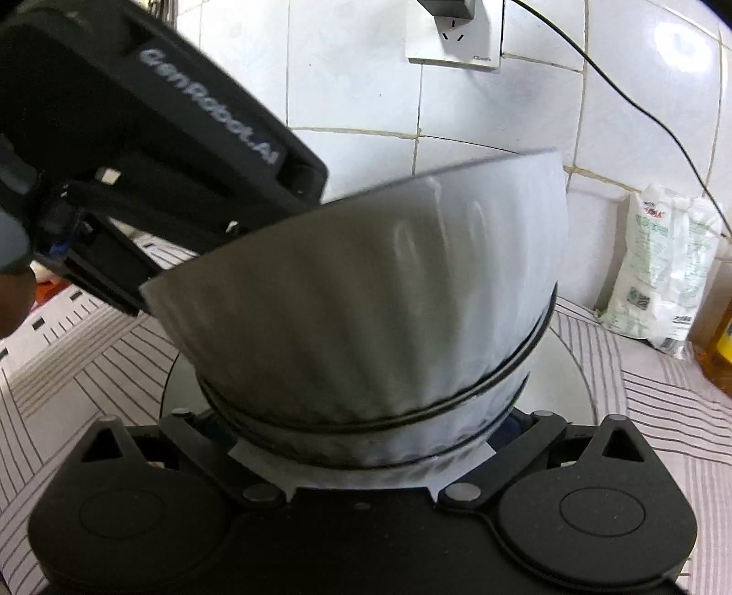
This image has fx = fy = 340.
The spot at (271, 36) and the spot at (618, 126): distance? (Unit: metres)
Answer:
0.379 metres.
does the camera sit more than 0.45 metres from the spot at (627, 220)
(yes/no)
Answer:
No.
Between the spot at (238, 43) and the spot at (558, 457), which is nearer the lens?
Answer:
The spot at (558, 457).
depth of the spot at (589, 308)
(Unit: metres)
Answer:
0.280 metres.
